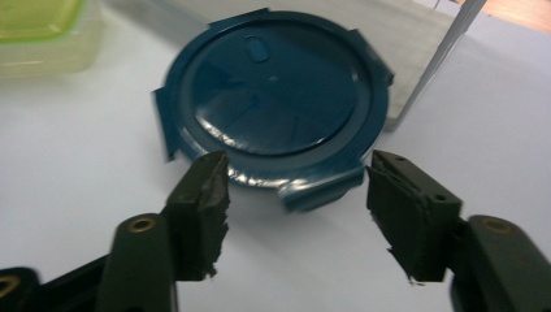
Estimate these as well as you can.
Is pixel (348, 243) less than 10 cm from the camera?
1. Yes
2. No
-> 2.
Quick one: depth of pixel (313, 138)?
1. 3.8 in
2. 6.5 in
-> 2.
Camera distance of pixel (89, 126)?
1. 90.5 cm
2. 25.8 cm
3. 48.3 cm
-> 2.
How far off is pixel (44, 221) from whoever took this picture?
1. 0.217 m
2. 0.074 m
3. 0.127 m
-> 1.
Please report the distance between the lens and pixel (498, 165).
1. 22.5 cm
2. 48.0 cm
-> 1.
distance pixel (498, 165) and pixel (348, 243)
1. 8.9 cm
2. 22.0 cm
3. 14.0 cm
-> 3.
